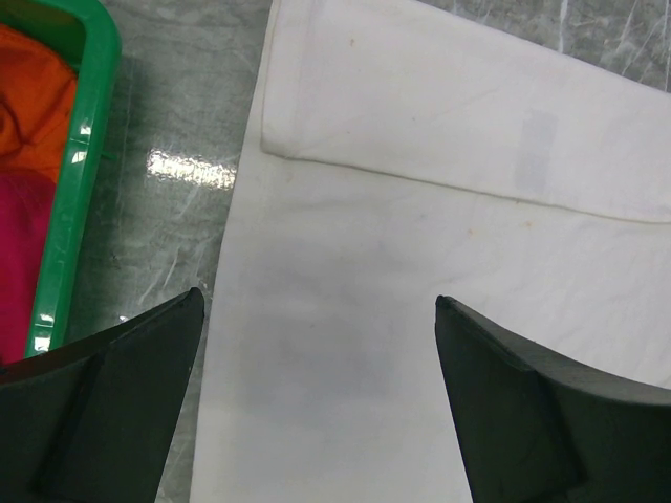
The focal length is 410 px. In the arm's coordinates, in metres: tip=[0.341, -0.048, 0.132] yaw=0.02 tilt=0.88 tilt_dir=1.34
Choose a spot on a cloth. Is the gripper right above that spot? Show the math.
Cloth: pixel (518, 209)
Going straight down, the gripper lands at: (274, 274)
Error right in the picture ≈ 0.181 m
Error up in the picture ≈ 0.046 m
Picture right, in the arm's axes = (cos(yaw), sin(yaw)) = (cos(0.02), sin(0.02)) = (1.000, 0.020)
Picture up, in the arm's axes = (-sin(yaw), cos(yaw)) = (-0.020, 1.000)
Move = error right × picture right + error up × picture up = 0.181 × (1.000, 0.020) + 0.046 × (-0.020, 1.000) = (0.180, 0.050) m
New position = tip + move = (0.341, -0.048) + (0.180, 0.050) = (0.521, 0.002) m
Distance to move = √(0.180² + 0.050²) = 0.187 m
Lined up (within 0.02 m)? 0.187 ≥ 0.02, so no
